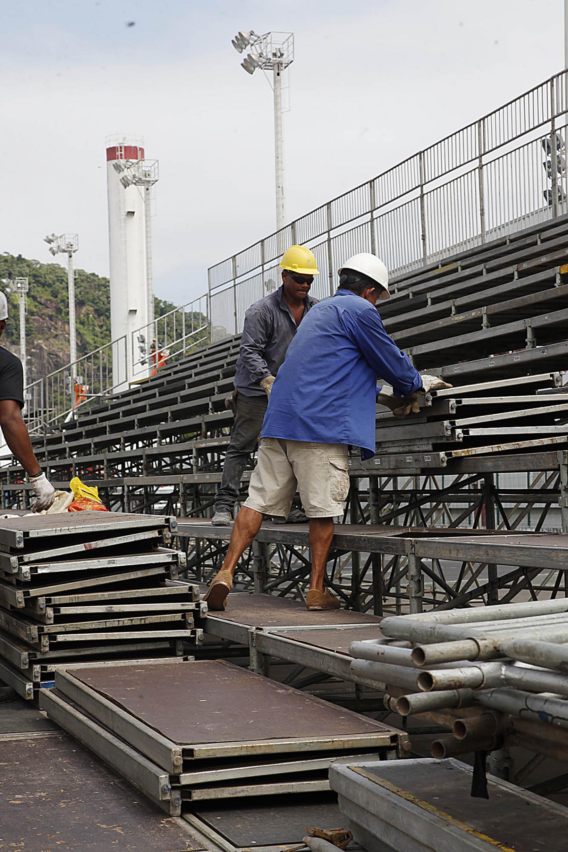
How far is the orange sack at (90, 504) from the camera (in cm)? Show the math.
Endpoints: (67, 508), (106, 507)
Real size ~ 32.2 cm
Apparent size = sqrt((106 - 67)**2 + (508 - 507)**2) = 39 px
Focal length ~ 990 px
Depth = focal length * real size / apparent size = 990 * 32.2 / 39 = 817.4 cm
